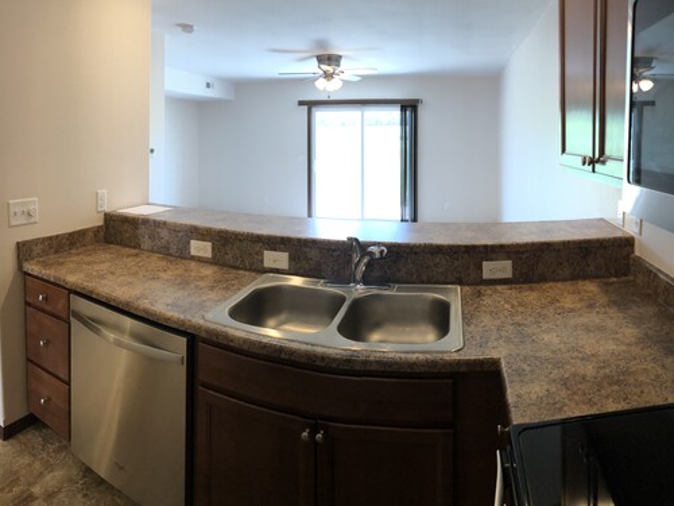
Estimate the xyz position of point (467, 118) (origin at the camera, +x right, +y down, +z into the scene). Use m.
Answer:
(2.00, -2.08, 8.09)

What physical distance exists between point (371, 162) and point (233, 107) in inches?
101

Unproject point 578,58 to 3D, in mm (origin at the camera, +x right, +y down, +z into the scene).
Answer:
(850, -685, 1868)

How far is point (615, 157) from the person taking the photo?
154 cm

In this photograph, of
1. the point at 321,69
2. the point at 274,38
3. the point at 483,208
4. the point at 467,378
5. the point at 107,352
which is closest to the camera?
the point at 467,378

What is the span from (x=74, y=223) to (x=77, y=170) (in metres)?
0.25

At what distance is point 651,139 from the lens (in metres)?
0.80

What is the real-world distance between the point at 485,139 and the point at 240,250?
678 centimetres

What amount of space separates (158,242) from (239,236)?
51cm

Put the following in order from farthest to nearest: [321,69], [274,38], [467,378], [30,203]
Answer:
[321,69] → [274,38] → [30,203] → [467,378]

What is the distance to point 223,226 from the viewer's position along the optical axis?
2185 millimetres

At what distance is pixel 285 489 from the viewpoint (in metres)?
1.41

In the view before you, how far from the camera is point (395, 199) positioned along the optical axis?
28.3 ft

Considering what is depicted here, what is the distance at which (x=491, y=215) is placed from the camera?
823cm

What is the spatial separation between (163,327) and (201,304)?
137mm

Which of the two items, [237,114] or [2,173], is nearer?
[2,173]

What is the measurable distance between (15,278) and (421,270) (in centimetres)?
177

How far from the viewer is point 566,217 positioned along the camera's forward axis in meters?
3.36

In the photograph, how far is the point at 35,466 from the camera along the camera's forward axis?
212cm

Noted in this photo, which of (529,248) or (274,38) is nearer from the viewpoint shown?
(529,248)

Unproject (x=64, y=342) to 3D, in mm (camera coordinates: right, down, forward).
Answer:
(-1112, 362, 2037)

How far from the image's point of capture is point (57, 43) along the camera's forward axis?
2.26 meters

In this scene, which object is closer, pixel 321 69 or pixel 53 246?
pixel 53 246
